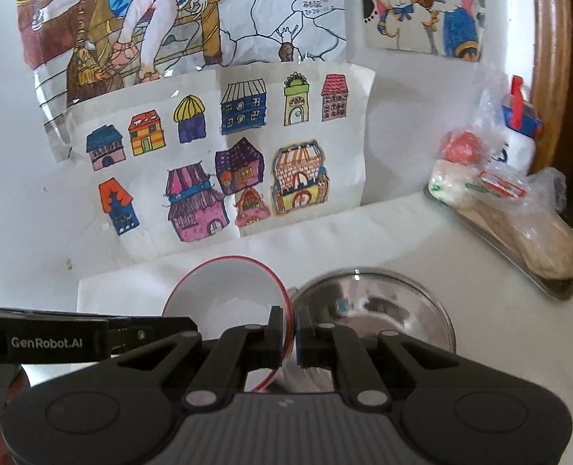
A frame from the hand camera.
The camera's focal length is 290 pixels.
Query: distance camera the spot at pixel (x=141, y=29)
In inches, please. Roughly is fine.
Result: Roughly 9 in.
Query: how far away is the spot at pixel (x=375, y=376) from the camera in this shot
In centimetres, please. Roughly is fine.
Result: That's 6 cm.
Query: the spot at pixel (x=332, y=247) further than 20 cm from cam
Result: Yep.
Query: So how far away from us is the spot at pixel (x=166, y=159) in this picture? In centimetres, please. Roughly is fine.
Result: It's roughly 33 cm from the lens.
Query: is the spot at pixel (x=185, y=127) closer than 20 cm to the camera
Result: Nope.
